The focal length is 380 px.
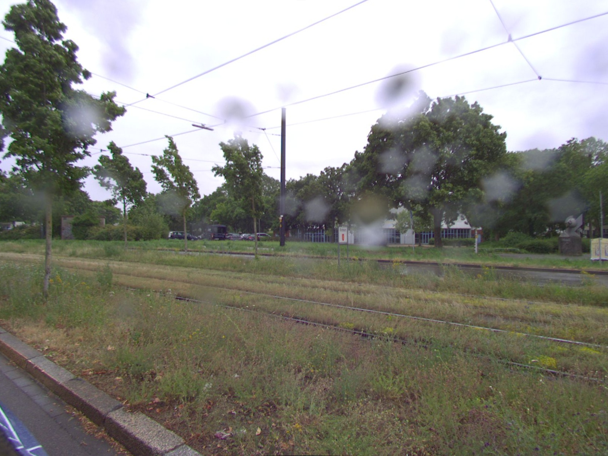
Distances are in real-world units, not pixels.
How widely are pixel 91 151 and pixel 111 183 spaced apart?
17.9 m

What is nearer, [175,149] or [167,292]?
[167,292]

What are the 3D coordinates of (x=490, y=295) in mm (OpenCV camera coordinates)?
(4277, 1504, 8682)

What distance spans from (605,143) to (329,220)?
48.0 metres

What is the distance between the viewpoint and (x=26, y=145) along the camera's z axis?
23.2 feet

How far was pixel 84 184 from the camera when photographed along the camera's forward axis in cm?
760

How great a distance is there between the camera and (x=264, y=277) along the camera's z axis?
12.8 metres

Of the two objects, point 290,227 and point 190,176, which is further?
point 290,227

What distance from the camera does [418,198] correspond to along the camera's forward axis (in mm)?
26873

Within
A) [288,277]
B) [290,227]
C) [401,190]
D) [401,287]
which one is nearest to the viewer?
[401,287]

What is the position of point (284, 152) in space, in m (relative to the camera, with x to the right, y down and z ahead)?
(-1.62, -5.96, 31.01)

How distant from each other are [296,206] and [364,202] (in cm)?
1595

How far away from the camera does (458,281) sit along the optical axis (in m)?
10.1

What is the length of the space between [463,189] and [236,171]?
1735cm

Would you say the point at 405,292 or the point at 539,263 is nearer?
the point at 405,292

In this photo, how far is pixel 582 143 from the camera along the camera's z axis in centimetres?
6271

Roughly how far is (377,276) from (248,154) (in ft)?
29.4

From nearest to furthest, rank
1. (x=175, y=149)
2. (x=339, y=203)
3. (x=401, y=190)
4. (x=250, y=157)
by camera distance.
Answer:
(x=250, y=157) < (x=175, y=149) < (x=401, y=190) < (x=339, y=203)

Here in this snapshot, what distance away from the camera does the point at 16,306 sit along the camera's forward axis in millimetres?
6417

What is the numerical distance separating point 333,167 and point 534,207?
2798 centimetres

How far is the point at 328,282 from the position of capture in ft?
35.9

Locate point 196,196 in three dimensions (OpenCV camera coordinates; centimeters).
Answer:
(-606, -171, 2134)

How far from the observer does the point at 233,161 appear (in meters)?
16.5
